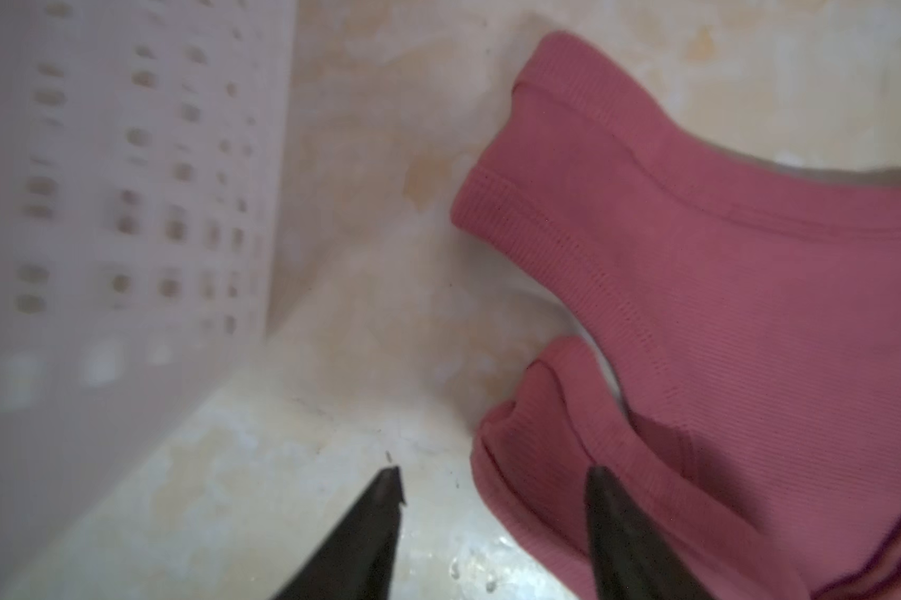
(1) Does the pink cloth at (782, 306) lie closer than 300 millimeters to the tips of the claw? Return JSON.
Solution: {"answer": true}
